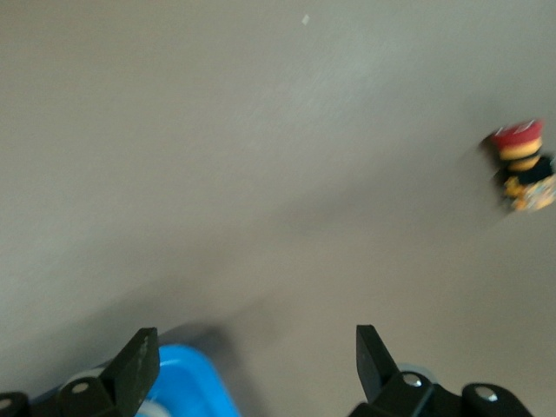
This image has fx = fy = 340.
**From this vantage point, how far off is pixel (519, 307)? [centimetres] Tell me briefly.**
Looks like 34.6 cm.

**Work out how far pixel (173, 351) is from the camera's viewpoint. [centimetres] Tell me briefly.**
Maybe 25.6 cm.

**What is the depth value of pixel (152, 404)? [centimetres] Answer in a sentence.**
Pixel (152, 404) sits about 28.4 cm away.

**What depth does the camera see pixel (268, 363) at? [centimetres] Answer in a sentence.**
Its depth is about 30.6 cm.

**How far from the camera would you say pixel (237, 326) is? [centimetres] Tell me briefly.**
Roughly 29.8 cm from the viewpoint.

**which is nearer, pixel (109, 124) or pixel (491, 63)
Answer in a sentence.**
That's pixel (109, 124).

